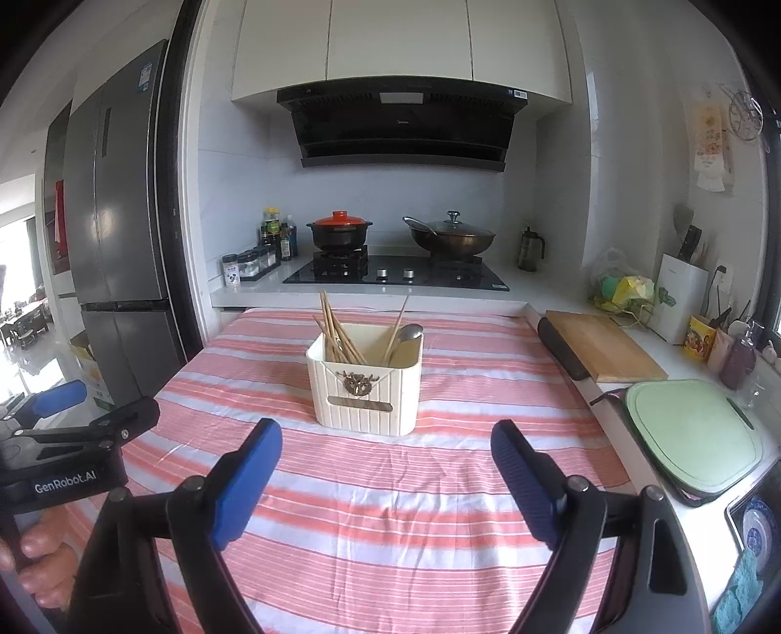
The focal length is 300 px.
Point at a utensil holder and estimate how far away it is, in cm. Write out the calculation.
Pixel: (372, 399)
Edge pixels: (309, 374), (419, 383)
Size in the image = √((419 - 309)² + (383 - 374)²) = 110 px
Physical size ≈ 15.4 cm
Distance = focal length × physical size / size in the image = 300 × 15.4 / 110 = 42.0 cm
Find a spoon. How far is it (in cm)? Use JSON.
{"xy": [410, 331], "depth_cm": 47.7}
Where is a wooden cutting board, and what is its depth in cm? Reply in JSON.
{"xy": [606, 350], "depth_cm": 51.0}
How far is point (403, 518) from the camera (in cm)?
31.0
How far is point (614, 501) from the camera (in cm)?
6.2
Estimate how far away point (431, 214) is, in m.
1.262
